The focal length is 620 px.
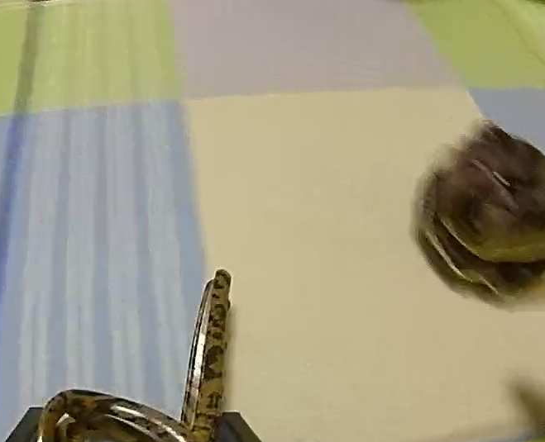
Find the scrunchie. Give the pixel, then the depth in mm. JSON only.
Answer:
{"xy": [492, 225], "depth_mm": 196}

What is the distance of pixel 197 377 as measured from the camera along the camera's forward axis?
162 millimetres

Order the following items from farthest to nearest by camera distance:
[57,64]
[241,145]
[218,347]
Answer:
[57,64] > [241,145] > [218,347]

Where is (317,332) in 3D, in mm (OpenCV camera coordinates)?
(15, 35, 196)

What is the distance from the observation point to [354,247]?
0.22 meters

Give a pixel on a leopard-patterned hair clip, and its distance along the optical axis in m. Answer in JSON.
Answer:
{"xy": [208, 344], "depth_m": 0.174}

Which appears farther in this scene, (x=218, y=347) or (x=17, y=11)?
(x=17, y=11)

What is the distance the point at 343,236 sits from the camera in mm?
223

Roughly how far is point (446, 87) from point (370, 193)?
0.308ft

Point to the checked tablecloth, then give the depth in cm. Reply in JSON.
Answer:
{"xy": [314, 212], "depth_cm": 22.9}

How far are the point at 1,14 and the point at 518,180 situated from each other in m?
0.26

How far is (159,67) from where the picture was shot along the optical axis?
0.28 metres

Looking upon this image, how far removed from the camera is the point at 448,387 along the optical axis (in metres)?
0.19

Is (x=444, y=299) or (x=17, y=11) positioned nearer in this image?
(x=444, y=299)

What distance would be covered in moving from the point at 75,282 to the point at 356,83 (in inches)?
6.44

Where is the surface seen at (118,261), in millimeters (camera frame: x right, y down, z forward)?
(-52, 13, 203)

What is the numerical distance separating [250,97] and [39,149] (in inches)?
3.71

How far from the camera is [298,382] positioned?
0.18 m

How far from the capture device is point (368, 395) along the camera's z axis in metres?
0.18

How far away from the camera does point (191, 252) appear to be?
20.9cm
